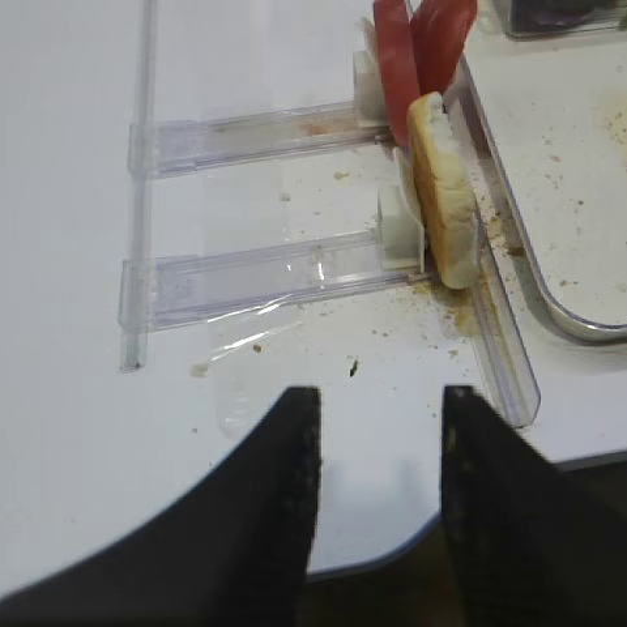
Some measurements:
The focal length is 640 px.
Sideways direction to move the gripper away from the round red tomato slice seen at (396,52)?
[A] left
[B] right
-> [A] left
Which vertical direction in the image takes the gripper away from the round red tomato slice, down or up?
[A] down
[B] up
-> [A] down
